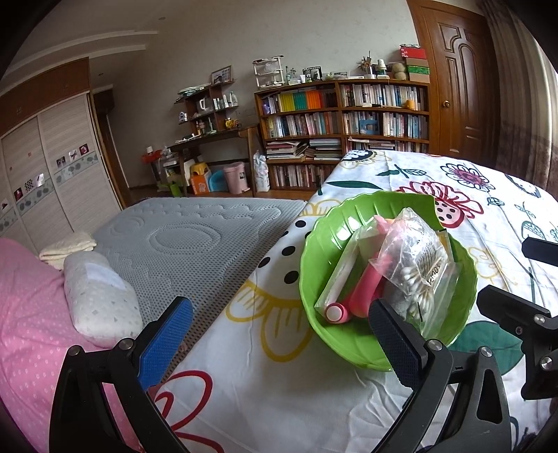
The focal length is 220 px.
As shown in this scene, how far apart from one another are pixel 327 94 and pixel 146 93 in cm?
290.4

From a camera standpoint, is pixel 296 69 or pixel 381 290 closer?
pixel 381 290

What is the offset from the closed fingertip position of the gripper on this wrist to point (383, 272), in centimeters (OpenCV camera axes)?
(7.3, -0.9, 0.7)

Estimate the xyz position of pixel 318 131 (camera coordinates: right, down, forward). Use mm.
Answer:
(357, -976, 1816)

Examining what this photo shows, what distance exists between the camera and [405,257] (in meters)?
0.14

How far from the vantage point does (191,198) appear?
4.874 feet

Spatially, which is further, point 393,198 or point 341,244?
point 393,198

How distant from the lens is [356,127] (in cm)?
163.7

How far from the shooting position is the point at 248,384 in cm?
14.2

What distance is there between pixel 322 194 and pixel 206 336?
0.972 ft

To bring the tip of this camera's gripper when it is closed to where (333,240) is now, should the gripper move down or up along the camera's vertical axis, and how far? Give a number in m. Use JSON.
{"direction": "up", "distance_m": 0.030}

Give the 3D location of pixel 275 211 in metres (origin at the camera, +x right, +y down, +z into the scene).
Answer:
(-0.023, -0.122, 1.050)

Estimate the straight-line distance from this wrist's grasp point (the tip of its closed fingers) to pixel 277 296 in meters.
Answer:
0.09

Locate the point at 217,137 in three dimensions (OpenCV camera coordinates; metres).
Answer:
(-0.643, -1.015, 1.980)

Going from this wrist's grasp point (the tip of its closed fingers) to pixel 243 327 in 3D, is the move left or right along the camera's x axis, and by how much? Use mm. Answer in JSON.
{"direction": "left", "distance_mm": 35}

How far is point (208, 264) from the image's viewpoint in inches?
30.92

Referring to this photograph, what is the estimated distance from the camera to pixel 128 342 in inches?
2.45

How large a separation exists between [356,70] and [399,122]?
0.61m

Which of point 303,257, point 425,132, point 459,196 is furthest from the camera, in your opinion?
point 425,132

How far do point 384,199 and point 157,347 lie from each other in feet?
0.97

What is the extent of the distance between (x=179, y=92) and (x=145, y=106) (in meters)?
1.11

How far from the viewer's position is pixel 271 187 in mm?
2319

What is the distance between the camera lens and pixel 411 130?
1423 mm

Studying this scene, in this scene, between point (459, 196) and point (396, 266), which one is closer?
point (396, 266)

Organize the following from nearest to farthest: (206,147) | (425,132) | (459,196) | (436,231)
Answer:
(436,231) < (459,196) < (425,132) < (206,147)

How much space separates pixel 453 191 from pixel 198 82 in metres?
2.87

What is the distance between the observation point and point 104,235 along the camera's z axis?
1231 millimetres
